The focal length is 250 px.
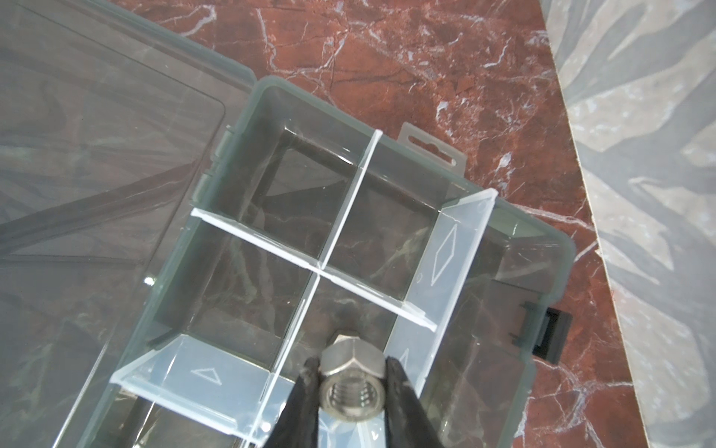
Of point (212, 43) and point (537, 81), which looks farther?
point (537, 81)

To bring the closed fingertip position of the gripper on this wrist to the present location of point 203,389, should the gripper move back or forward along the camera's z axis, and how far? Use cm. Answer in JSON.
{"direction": "forward", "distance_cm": 2.9}

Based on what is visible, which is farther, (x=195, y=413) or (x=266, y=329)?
(x=266, y=329)

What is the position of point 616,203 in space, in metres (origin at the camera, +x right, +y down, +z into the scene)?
(0.255, -0.020, 0.240)

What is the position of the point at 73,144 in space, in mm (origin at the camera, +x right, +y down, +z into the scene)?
(-176, -49, 160)

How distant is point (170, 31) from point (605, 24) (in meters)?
0.355

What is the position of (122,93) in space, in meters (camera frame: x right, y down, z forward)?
(-0.150, -0.082, 0.166)

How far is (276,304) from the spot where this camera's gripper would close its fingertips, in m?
0.090

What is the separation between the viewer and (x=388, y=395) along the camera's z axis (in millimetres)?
78

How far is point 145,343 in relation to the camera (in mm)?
124

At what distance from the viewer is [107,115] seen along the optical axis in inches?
6.46

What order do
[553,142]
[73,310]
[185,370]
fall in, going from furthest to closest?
[553,142] > [73,310] > [185,370]

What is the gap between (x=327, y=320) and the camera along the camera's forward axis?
174 millimetres

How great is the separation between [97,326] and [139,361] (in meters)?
0.065

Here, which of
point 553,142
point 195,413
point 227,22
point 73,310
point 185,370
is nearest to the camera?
point 195,413

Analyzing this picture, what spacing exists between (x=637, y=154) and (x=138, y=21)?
40.4 cm

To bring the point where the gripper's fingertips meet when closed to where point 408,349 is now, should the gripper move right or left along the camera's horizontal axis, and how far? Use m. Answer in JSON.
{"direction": "right", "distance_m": 0.035}

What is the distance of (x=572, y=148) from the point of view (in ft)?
0.685

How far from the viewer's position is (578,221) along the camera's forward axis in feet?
0.674

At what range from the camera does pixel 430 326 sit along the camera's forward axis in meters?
0.124

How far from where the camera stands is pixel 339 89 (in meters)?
0.187

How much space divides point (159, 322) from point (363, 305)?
0.388ft

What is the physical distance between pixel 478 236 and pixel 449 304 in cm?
3.5

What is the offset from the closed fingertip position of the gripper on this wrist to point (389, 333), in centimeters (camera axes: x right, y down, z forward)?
(2.9, 2.1, 8.5)

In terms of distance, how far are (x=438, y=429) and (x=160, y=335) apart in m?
0.190

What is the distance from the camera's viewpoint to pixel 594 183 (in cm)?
25.4

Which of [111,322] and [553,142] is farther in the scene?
[553,142]
